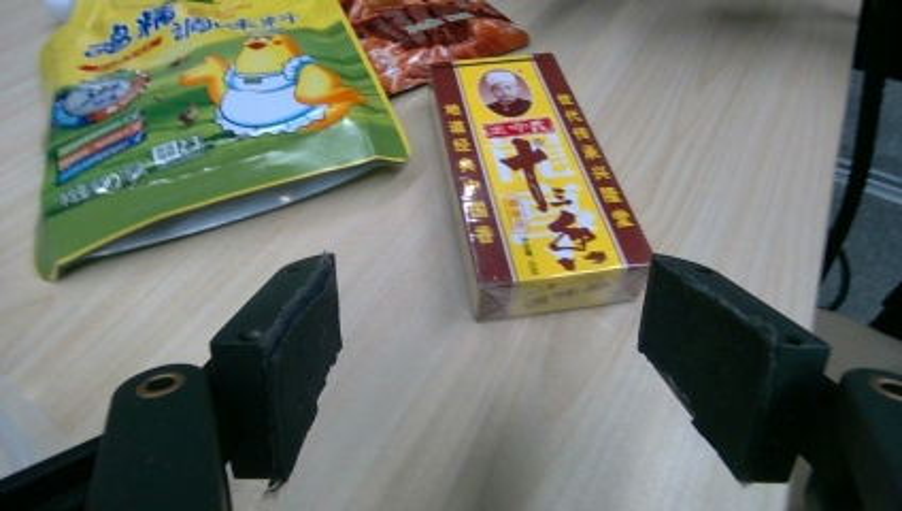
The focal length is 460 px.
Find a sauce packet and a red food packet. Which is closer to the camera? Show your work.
Sauce packet: at (224, 113), depth ~ 18.2 cm
Red food packet: at (418, 35), depth ~ 24.5 cm
Comparison: 18.2 < 24.5
Closer: sauce packet
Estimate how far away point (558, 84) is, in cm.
19.8
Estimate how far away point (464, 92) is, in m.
0.194
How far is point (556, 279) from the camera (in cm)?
14.3
